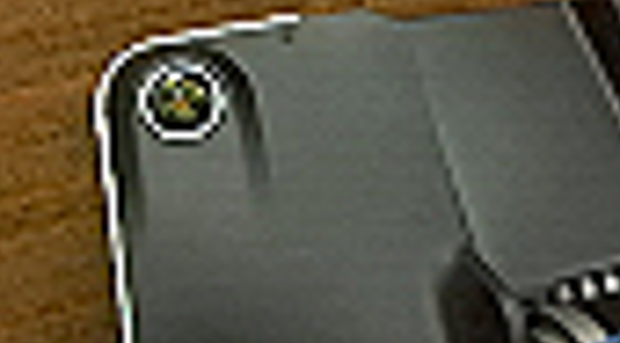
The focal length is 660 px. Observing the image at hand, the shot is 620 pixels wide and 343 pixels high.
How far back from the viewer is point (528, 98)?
1.758 feet

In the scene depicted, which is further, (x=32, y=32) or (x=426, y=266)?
(x=32, y=32)

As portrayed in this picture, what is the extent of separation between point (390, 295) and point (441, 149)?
11.1 cm

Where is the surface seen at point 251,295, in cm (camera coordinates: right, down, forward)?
(-3.6, 7.9, 43.5)

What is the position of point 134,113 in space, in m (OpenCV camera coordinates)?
(-0.115, -0.040, 0.455)

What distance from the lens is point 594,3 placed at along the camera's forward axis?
0.560 metres

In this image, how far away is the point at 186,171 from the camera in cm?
45.2

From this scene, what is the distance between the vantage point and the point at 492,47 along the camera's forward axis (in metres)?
0.551

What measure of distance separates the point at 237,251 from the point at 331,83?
0.138 metres

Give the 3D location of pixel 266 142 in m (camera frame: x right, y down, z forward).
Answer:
(-0.029, -0.021, 0.464)

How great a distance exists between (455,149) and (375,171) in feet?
0.273

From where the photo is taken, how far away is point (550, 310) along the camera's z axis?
0.389 meters

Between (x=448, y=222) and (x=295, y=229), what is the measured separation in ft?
0.347

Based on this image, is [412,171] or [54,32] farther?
[54,32]

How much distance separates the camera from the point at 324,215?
45.2 centimetres

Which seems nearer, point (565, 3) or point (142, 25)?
point (565, 3)

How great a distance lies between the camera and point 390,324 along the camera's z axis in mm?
432

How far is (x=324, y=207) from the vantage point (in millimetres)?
454

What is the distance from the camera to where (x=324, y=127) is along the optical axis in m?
0.471

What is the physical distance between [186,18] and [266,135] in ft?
1.095

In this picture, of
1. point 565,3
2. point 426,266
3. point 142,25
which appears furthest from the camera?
point 142,25

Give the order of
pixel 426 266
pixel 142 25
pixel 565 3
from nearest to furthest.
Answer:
pixel 426 266
pixel 565 3
pixel 142 25

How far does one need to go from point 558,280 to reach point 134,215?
0.303 metres
